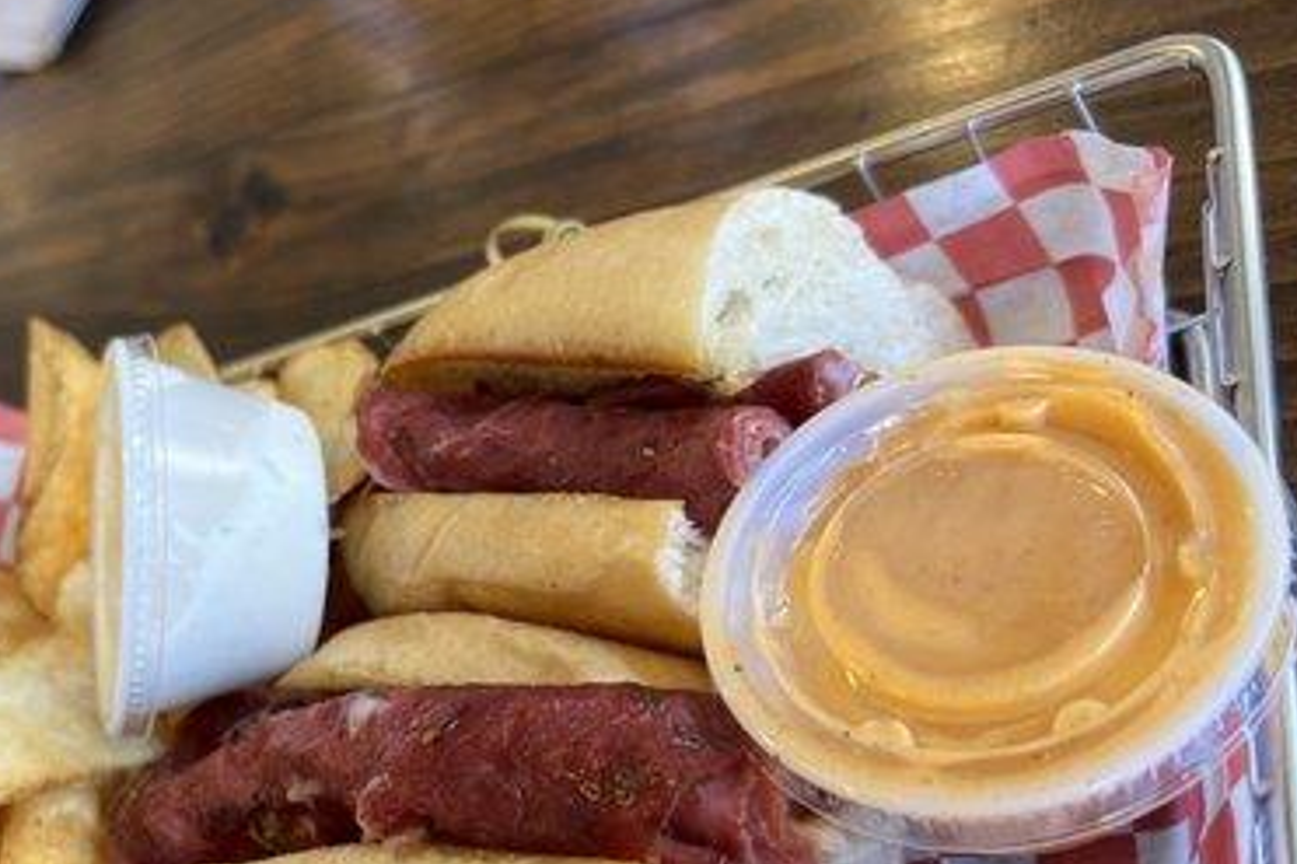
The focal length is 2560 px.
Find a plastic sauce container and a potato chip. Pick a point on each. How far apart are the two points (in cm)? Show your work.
Plastic sauce container: at (1005, 596), depth ≈ 32.2 cm
Potato chip: at (57, 466), depth ≈ 45.3 cm
Difference across the image ≈ 14.3 cm
Depth difference = 45.3 − 32.2 = 13.1 cm
Total distance = √(difference across the image² + depth difference²) = √(14.3² + 13.1²) = 19.4 cm
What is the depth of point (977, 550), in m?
0.326
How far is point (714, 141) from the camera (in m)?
0.479
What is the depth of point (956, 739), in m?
0.316
